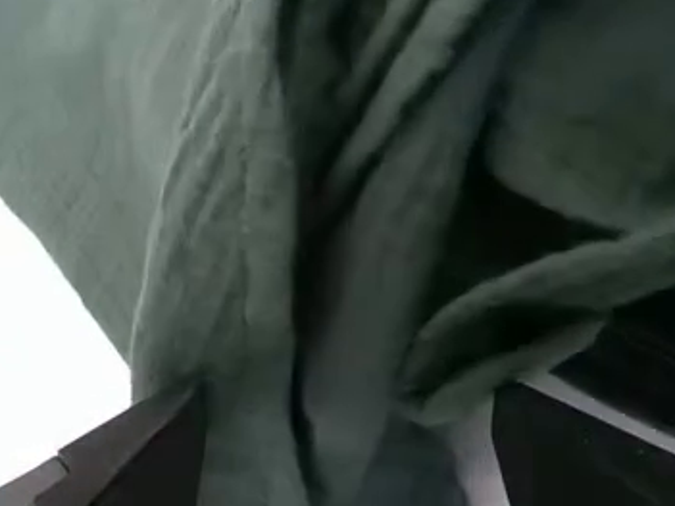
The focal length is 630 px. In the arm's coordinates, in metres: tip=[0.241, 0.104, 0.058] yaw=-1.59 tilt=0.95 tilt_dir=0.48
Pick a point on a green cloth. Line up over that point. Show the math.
Green cloth: pixel (425, 126)
Where the gripper would land: (350, 407)
Error right in the picture ~ 0.024 m
Error up in the picture ~ 0.038 m
Picture right, in the arm's axes = (cos(yaw), sin(yaw)) = (cos(-1.59), sin(-1.59)) = (-0.019, -1.000)
Picture up, in the arm's axes = (-sin(yaw), cos(yaw)) = (1.000, -0.019)
Move = error right * picture right + error up * picture up = 0.024 * (-0.019, -1.000) + 0.038 * (1.000, -0.019) = (0.038, -0.025) m
Goal = tip + move = (0.241, 0.104) + (0.038, -0.025) = (0.279, 0.079) m
Distance to move = sqrt(0.038**2 + (-0.025)**2) = 0.045 m
Lined up before the move (within 0.02 m)? 0.045 >= 0.02, so no
